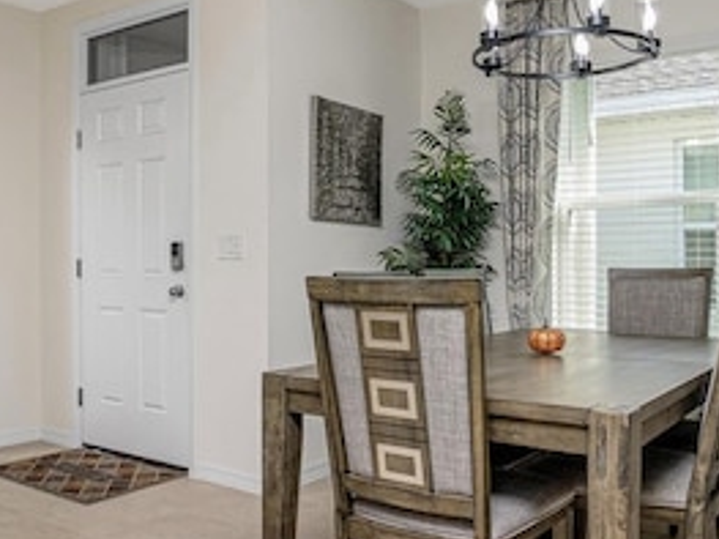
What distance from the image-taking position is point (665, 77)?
13.6 ft

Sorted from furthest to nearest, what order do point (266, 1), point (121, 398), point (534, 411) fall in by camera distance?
point (121, 398), point (266, 1), point (534, 411)

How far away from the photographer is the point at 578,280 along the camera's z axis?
14.6 feet

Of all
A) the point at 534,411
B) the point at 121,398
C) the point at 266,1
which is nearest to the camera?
the point at 534,411

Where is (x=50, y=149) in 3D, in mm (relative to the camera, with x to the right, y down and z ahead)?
(-1854, -724, 4799)

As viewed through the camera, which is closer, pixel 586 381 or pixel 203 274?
pixel 586 381

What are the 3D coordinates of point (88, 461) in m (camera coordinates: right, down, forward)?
(-1.45, 1.02, 4.34)

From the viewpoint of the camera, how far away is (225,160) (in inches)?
155

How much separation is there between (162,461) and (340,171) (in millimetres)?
1777

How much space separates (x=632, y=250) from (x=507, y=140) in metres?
0.89

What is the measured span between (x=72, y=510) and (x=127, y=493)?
0.30m

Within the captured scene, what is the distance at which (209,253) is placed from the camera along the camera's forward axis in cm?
402

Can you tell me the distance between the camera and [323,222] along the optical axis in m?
4.16

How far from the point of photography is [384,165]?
461cm

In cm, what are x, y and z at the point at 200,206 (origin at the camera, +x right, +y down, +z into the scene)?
(-80, -32, 404)

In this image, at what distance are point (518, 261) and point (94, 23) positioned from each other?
8.97 ft

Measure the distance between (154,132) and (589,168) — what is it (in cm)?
234

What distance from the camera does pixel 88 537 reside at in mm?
3155

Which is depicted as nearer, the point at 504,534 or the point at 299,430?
the point at 504,534

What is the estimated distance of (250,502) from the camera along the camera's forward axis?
3.67 metres

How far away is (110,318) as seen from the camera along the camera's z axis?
449cm

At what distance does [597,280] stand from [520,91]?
110 centimetres

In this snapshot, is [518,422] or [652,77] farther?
[652,77]
